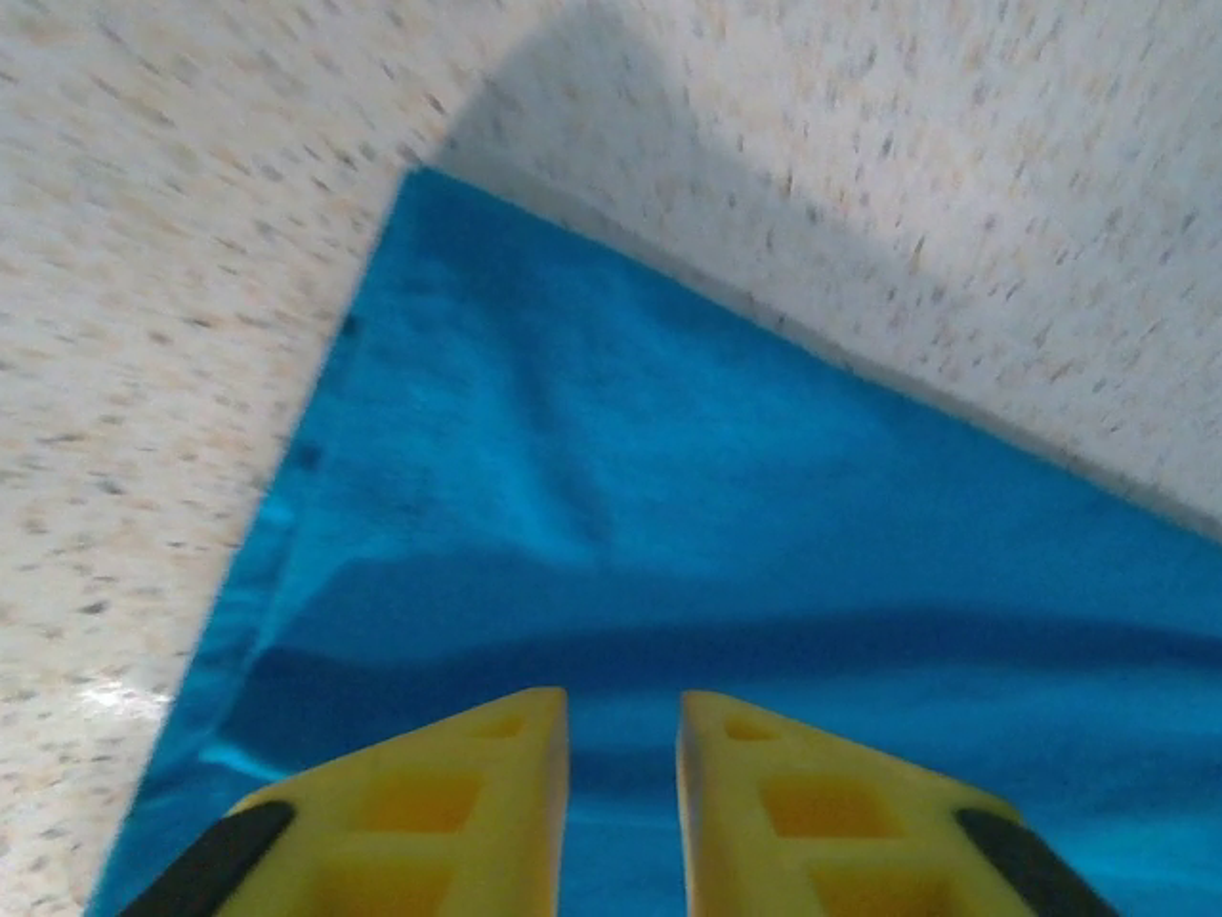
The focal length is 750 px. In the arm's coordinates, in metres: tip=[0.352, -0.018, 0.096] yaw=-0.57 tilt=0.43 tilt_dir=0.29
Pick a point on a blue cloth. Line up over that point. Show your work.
Blue cloth: pixel (558, 476)
Spot straight below the gripper: (523, 562)
Error right in the image ≈ 0.007 m
Error up in the image ≈ 0.019 m
Image right, in the arm's axes = (cos(yaw), sin(yaw)) = (cos(-0.57), sin(-0.57)) = (0.842, -0.540)
Image up, in the arm's axes = (-sin(yaw), cos(yaw)) = (0.540, 0.842)
Move = error right * image right + error up * image up = 0.007 * (0.842, -0.540) + 0.019 * (0.540, 0.842) = (0.016, 0.012) m
Goal = tip + move = (0.352, -0.018) + (0.016, 0.012) = (0.368, -0.006) m
Length of the move = sqrt(0.016^2 + 0.012^2) = 0.02000 m
Lined up before the move (within 0.02 m)? 0.02000 >= 0.02, so no
